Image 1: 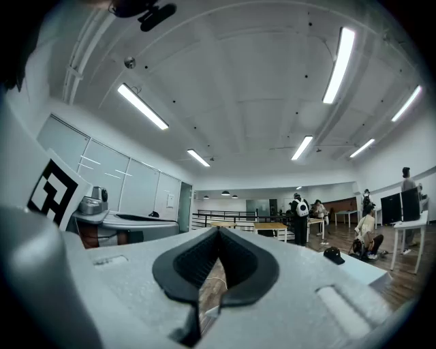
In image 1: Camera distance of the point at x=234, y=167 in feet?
15.3
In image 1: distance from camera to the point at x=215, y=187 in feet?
15.1
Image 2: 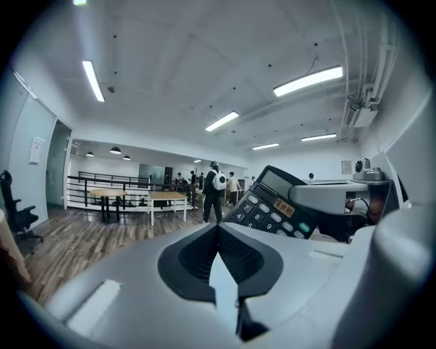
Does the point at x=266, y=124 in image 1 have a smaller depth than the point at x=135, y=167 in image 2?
Yes
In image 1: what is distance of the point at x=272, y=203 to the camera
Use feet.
19.8
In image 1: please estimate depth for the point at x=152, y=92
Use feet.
5.7
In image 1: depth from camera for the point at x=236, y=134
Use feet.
10.7
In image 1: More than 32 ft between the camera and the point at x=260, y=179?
No
